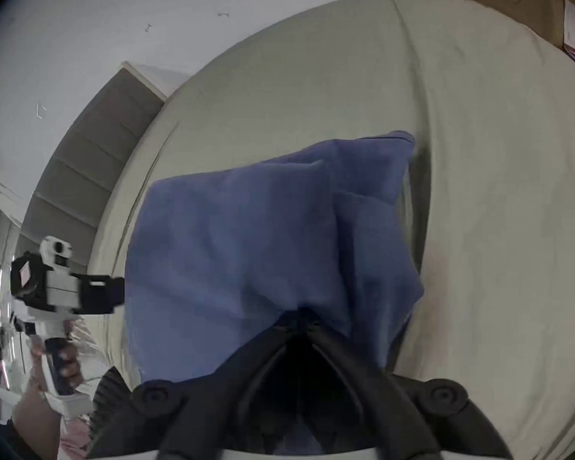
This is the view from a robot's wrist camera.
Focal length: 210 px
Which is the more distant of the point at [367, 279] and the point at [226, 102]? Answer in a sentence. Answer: Checking the point at [367, 279] against the point at [226, 102], the farther from the camera turns out to be the point at [226, 102].
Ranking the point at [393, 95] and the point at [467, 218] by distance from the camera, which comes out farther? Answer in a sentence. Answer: From the camera's viewpoint, the farther of the point at [393, 95] and the point at [467, 218] is the point at [393, 95].
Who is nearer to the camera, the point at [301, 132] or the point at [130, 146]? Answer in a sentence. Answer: In the comparison between the point at [301, 132] and the point at [130, 146], the closer to the camera is the point at [301, 132].
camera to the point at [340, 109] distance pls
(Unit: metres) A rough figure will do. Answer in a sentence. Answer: The camera sees the point at [340, 109] at a depth of 0.16 m.
